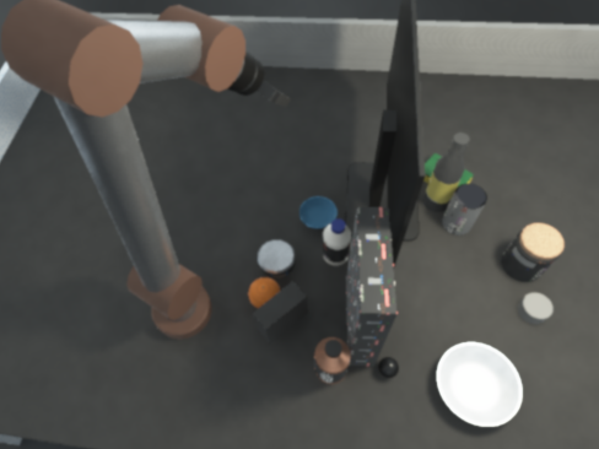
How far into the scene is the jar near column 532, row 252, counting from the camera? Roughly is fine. 94 centimeters
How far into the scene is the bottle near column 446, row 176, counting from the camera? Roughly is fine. 101 centimeters
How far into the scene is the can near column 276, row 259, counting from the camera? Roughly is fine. 104 centimeters
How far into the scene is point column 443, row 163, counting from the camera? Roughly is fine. 100 centimeters
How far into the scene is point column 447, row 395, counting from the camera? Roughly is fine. 90 centimeters
